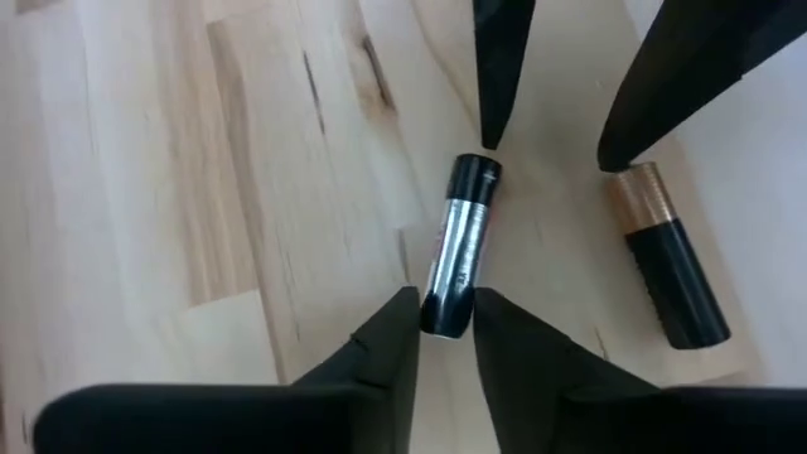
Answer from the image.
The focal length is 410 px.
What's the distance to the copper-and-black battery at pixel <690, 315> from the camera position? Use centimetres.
Approximately 10.2 cm.
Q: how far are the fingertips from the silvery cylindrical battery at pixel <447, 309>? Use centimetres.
Approximately 0.5 cm.
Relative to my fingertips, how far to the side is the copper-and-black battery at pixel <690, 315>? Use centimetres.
6.1 cm right.
